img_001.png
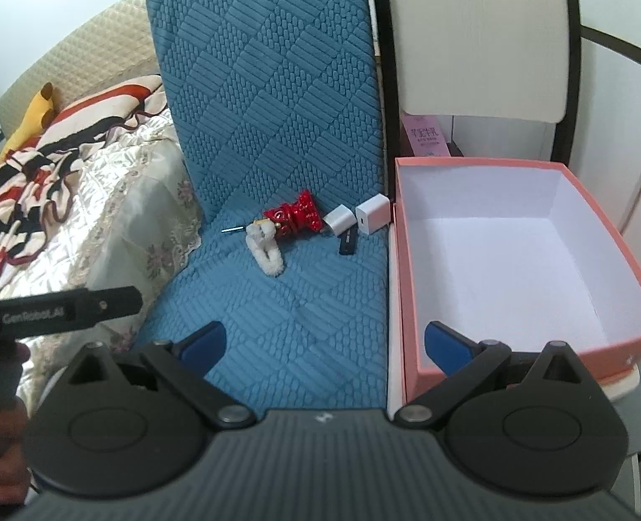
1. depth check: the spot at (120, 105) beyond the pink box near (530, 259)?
Yes
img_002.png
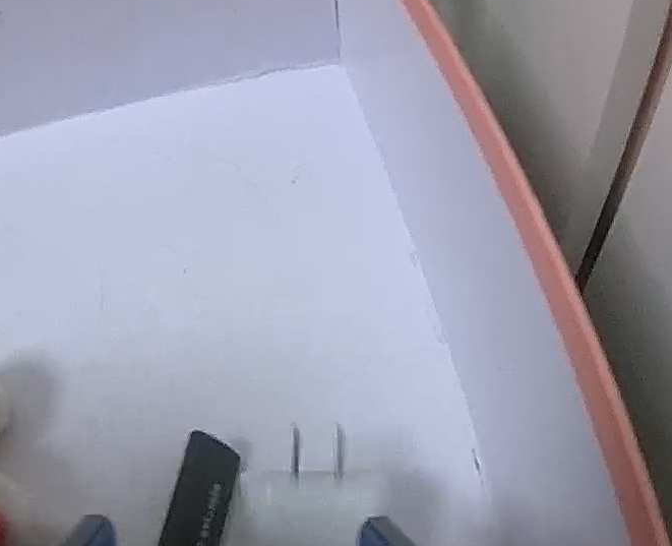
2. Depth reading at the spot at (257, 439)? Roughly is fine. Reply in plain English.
I'd say 261 millimeters.
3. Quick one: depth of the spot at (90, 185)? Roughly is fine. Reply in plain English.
Around 322 millimeters.
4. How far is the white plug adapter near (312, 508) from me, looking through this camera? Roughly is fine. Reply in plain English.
239 millimeters, roughly.
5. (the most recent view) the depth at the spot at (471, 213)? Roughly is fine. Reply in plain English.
218 millimeters.
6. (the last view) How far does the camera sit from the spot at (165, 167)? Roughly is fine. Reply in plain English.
It's 326 millimeters away.
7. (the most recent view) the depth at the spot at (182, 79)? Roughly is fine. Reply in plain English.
Estimated at 337 millimeters.
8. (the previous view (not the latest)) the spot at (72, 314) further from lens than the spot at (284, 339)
No
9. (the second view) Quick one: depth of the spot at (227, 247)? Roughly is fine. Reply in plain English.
It's roughly 308 millimeters from the lens.
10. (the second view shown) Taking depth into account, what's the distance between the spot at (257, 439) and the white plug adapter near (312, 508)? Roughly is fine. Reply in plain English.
I get 35 millimeters.
